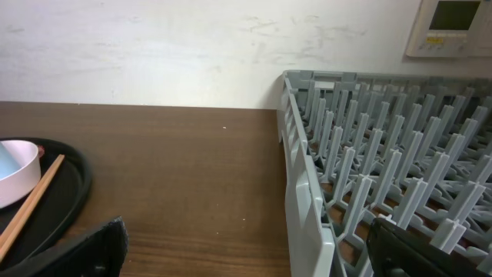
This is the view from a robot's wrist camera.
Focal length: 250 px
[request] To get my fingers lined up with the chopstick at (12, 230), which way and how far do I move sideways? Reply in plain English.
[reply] From here, 25.9 cm to the left.
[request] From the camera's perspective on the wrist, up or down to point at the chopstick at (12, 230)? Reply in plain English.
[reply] Down, in the camera frame.
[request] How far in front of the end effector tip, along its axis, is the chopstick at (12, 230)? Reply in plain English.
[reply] 13.5 cm more.
